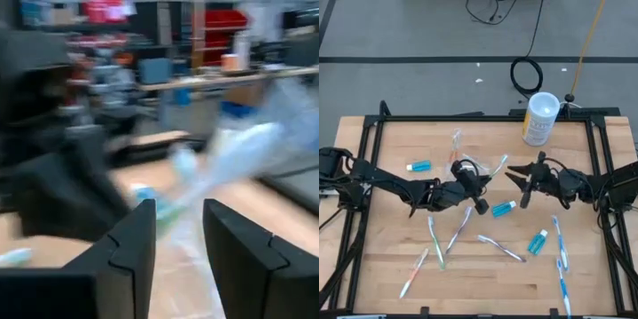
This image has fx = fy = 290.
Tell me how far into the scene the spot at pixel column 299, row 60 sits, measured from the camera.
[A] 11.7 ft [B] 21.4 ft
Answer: A
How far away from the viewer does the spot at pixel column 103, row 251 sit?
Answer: 0.2 ft
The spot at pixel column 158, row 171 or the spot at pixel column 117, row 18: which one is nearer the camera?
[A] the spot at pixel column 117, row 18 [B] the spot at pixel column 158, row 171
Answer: B
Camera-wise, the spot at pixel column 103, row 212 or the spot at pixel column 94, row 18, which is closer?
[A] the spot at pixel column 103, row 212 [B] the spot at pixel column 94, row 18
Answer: A
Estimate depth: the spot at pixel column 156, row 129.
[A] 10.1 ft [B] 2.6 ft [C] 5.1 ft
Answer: A
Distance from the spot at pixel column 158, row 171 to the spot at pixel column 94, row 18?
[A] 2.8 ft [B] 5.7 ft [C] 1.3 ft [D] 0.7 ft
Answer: B
